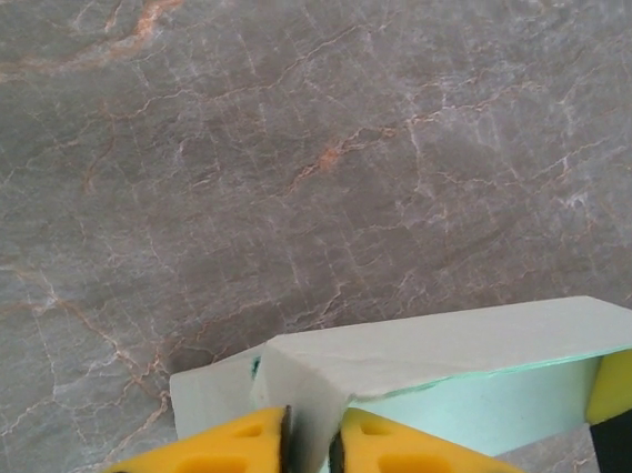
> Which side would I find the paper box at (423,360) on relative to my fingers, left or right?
right
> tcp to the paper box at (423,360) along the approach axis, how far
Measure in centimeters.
about 1.1 cm
